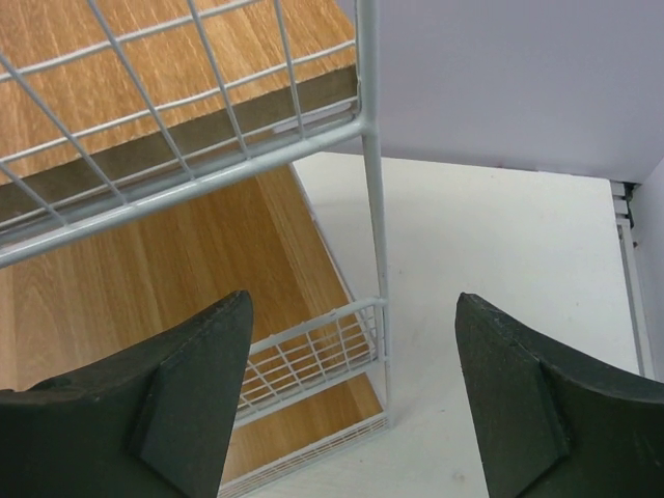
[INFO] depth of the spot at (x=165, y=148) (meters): 0.089
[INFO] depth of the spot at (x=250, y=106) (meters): 0.089
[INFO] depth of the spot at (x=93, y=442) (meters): 0.065
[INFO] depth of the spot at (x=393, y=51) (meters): 0.483
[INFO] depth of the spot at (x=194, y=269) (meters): 0.263
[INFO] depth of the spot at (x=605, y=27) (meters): 0.410
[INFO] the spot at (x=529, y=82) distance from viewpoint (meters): 0.480
